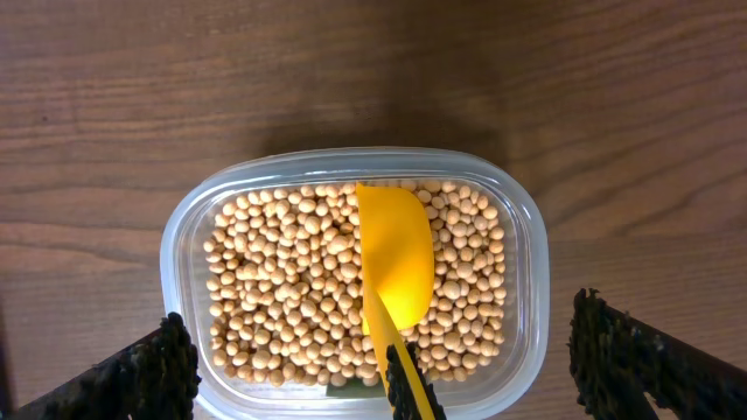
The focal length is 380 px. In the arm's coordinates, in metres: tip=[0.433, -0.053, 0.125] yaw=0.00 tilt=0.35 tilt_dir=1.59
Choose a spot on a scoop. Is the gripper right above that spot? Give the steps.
Scoop: at (395, 263)
Spot straight below the gripper: (371, 292)
Gap right in the image ~ 0.009 m
Gap up in the image ~ 0.010 m
Image right, in the arm's axes = (cos(yaw), sin(yaw)) = (cos(0.00), sin(0.00)) = (1.000, 0.000)
Image up, in the arm's axes = (-sin(yaw), cos(yaw)) = (0.000, 1.000)
Move = gap right * image right + gap up * image up = 0.009 * (1.000, 0.000) + 0.010 * (0.000, 1.000) = (0.009, 0.010) m
New position = tip + move = (0.433, -0.053) + (0.009, 0.010) = (0.442, -0.043) m
Length of the move = sqrt(0.009**2 + 0.010**2) = 0.013 m
Lined up (within 0.02 m)? 0.013 < 0.02, so yes
